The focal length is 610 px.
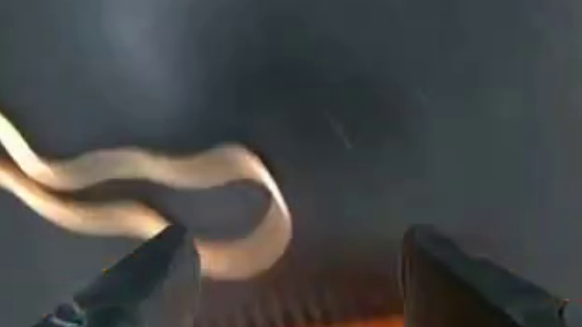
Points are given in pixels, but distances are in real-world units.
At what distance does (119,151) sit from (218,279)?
5.8 cm

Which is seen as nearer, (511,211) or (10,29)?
(10,29)

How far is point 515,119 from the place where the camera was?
217mm

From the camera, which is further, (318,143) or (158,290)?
(318,143)

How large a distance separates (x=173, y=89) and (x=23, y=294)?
0.307ft

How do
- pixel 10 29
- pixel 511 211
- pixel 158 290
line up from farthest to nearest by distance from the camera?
pixel 511 211 > pixel 10 29 > pixel 158 290

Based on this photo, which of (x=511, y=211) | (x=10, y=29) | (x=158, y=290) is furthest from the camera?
(x=511, y=211)

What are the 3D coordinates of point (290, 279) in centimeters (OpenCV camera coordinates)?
(-0.1, 4.2, 22.2)

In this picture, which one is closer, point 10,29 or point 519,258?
point 10,29

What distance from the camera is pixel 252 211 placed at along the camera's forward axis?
21.6 cm

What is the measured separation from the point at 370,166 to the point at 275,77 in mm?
46

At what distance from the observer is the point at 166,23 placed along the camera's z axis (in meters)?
0.203

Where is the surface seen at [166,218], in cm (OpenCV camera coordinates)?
(-4.5, 2.0, 21.5)

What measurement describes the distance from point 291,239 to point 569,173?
0.101 meters

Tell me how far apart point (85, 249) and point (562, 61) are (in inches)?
7.06

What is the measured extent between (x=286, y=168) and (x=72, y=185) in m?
0.075

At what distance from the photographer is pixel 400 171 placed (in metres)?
0.218

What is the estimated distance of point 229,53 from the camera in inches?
8.11

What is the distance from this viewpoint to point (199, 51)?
0.205 metres

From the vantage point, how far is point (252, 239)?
21.8cm

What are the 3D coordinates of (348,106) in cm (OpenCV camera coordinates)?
(1.9, -2.0, 21.3)

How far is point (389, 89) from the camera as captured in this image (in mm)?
212

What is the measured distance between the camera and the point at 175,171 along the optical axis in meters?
0.211
